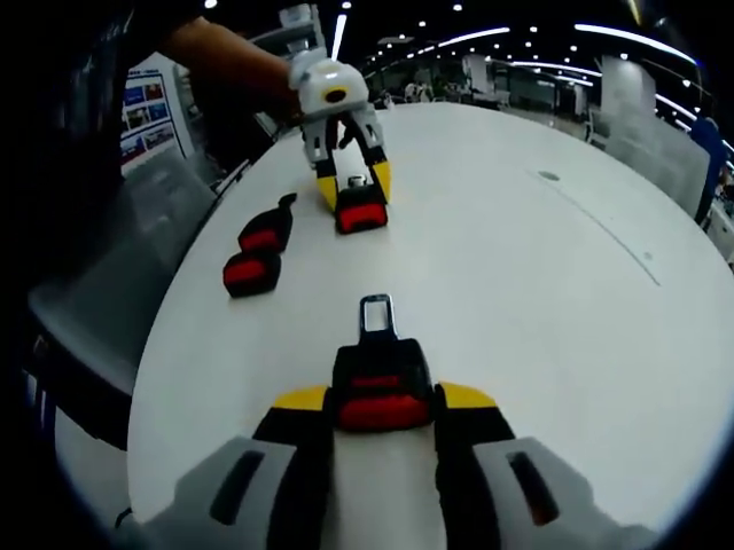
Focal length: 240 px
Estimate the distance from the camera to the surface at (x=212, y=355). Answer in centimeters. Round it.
16
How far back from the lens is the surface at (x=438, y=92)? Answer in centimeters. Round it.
404
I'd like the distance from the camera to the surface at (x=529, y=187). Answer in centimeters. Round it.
28
